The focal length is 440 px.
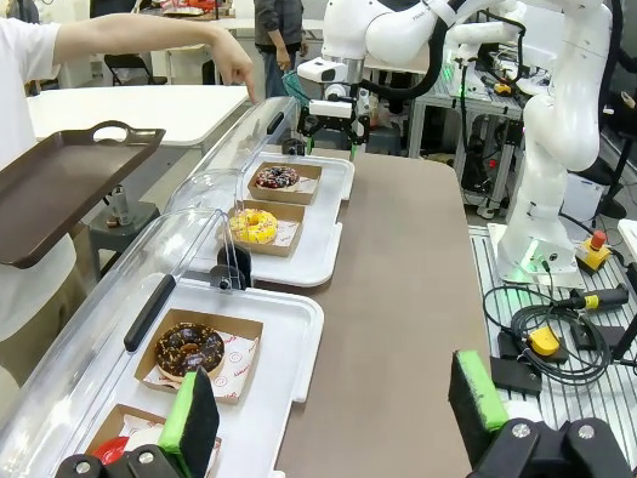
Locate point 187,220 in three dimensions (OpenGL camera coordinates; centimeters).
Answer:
(-16.1, 2.3, -52.5)

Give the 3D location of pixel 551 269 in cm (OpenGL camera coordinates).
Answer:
(55.7, -7.3, -94.8)

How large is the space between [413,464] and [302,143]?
76.1 cm

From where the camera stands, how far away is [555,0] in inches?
24.81

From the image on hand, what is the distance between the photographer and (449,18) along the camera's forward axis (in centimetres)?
66.2

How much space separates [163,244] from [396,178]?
26.35 inches

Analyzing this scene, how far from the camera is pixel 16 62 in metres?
0.574

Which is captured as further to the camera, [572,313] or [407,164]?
[407,164]

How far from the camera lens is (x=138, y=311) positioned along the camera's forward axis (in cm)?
38.9

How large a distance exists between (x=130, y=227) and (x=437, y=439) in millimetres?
1521

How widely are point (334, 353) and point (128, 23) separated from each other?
648mm

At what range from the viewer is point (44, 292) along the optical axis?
2.362 feet

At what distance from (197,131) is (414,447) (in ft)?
3.588

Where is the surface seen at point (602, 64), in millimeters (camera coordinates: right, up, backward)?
(540, 326, -662)

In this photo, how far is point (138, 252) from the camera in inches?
19.36

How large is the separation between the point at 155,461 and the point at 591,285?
1.107m

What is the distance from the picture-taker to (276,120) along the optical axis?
765 millimetres

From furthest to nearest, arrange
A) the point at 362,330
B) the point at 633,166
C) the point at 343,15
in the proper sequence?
the point at 633,166
the point at 343,15
the point at 362,330

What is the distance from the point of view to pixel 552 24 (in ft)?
6.576

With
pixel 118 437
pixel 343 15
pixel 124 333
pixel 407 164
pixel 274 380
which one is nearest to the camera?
pixel 124 333

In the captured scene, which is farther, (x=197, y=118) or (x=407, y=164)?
(x=197, y=118)

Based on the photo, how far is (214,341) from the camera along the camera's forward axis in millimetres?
564

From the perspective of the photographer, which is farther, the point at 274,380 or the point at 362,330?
the point at 362,330
